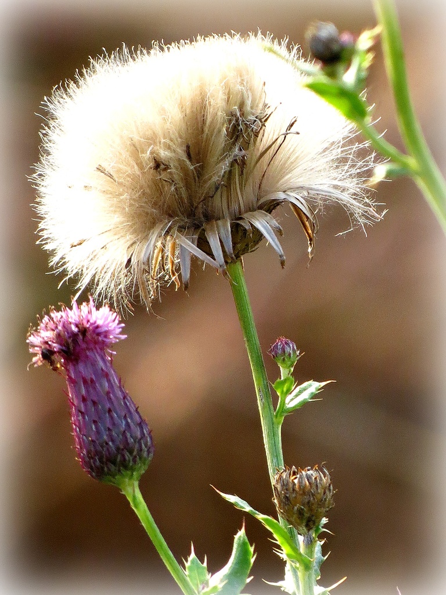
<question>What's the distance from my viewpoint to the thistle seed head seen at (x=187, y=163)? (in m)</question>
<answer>0.130 m</answer>
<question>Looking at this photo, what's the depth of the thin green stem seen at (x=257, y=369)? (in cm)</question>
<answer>13.0 cm</answer>
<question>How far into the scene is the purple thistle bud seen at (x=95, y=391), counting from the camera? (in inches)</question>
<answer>5.2 in</answer>
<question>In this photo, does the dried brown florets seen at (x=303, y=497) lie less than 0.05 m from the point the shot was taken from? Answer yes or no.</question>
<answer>no</answer>
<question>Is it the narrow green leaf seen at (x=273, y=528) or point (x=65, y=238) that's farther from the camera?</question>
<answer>point (x=65, y=238)</answer>
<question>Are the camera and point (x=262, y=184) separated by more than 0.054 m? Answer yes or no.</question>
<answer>yes</answer>
